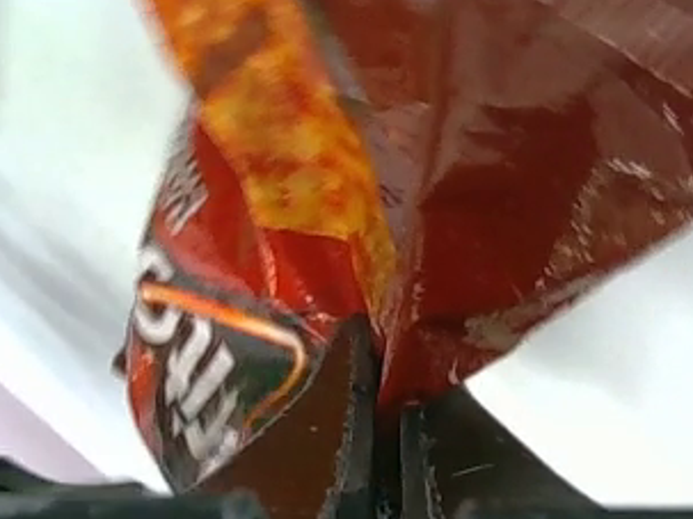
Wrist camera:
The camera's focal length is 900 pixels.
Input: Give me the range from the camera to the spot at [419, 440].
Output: 9.3 centimeters.
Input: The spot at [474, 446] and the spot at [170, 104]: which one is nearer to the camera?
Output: The spot at [474, 446].
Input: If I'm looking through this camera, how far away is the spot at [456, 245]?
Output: 10.8 centimeters.
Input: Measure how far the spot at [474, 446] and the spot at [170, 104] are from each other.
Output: 22.8 centimeters.
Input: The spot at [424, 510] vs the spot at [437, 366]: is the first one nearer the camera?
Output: Yes.
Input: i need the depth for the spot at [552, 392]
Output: 28.1 centimeters.
